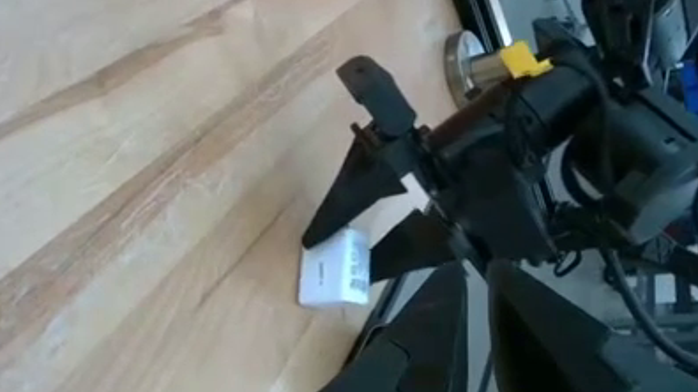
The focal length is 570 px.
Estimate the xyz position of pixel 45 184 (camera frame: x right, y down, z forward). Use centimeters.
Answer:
(-12.1, -0.5, 24.5)

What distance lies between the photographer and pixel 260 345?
0.330 meters

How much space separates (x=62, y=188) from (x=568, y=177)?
0.254m

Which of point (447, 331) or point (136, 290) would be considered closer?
point (447, 331)

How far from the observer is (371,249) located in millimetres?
382

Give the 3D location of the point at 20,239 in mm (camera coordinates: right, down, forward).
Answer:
(-124, 16, 235)

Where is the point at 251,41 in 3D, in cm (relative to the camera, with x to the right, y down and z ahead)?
(-5.9, -9.5, 35.9)

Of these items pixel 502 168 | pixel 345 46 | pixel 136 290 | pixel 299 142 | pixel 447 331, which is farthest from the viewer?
pixel 345 46

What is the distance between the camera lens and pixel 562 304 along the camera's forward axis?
0.081 m

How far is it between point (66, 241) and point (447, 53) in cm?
45.9

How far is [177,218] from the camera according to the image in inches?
11.64

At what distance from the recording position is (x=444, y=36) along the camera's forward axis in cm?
61.6

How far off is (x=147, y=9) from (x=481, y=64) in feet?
1.343

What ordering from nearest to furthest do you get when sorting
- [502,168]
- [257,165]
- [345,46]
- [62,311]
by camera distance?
[62,311] → [502,168] → [257,165] → [345,46]

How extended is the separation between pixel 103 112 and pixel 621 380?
0.850 ft

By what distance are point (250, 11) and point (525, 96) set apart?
177 mm

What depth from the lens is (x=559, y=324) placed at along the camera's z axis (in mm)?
75

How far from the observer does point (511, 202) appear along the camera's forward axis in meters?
0.301

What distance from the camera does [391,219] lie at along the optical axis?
1.587 feet

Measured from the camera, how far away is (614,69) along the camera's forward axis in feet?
1.017

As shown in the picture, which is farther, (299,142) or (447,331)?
(299,142)

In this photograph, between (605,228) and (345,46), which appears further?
(345,46)

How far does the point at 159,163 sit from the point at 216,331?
90 millimetres
